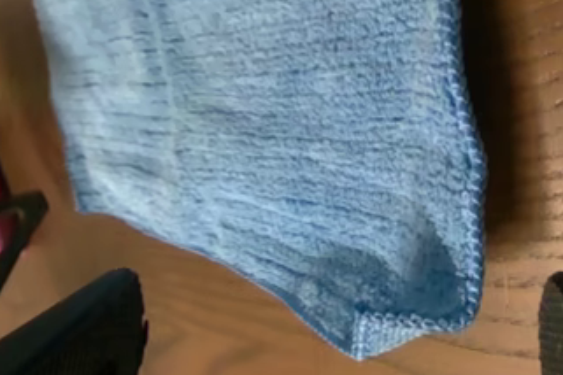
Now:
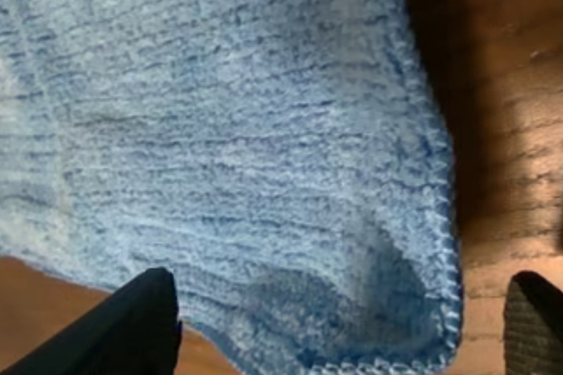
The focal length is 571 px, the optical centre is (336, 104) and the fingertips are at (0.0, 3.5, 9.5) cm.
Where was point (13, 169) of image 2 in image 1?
[128, 142]
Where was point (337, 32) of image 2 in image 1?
[412, 67]
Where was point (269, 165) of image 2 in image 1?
[346, 162]
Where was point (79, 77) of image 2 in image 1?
[199, 75]
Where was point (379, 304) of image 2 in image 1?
[420, 279]
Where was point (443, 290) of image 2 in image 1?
[469, 271]
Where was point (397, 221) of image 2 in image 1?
[440, 215]
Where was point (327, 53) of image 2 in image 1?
[402, 81]
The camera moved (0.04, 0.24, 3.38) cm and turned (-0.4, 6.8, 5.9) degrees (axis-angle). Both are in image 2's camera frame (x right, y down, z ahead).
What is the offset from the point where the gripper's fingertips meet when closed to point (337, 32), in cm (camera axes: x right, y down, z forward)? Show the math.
Match in image 1: (412, 67)
Lens distortion: small
Corrected for the turn = (412, 67) rotated by (0.4, -6.8, -5.9) degrees = (340, 59)
Disparity in y = 59 - 32 = 27 px
Pixels from centre = 59 - 104 = -45 px
Depth = (focal length * move down - pixels from centre * move ahead) / disparity = (571 * 0.24 - (-45) * 3.38) / 27 = (137.04 - (-152.1)) / 27 = 289.14 / 27 = 10.7 cm
Right of the camera = (x - centre x) * depth / focal length = (337 - 336) * 10.7 / 571 = 0.0 cm
Down from the camera = (y - centre y) * depth / focal length = (32 - 104) * 10.7 / 571 = -1.3 cm
From the fingertips = (right, down, depth) - fingertips = (0.0, -1.3, 10.7) - (0.0, 3.5, 9.5) = (0.0, -4.8, 1.2) cm
Would closing now pinch that exact spot? no
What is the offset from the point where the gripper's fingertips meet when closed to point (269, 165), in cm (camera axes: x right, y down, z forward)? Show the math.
Match in image 1: (346, 162)
Lens distortion: small
Corrected for the turn = (346, 162) rotated by (0.4, -6.8, -5.9) degrees = (284, 160)
Disparity in x = 284 - 269 = 15 px
Pixels from centre = 284 - 336 = -52 px
Depth = (focal length * move right - pixels from centre * move ahead) / disparity = (571 * 0.04 - (-52) * 3.38) / 15 = (22.84 - (-175.76)) / 15 = 198.6 / 15 = 13.2 cm
Right of the camera = (x - centre x) * depth / focal length = (269 - 336) * 13.2 / 571 = -1.5 cm
Down from the camera = (y - centre y) * depth / focal length = (165 - 104) * 13.2 / 571 = 1.4 cm
From the fingertips = (right, down, depth) - fingertips = (-1.5, 1.4, 13.2) - (0.0, 3.5, 9.5) = (-1.5, -2.1, 3.7) cm
Would closing now pinch that exact spot? no
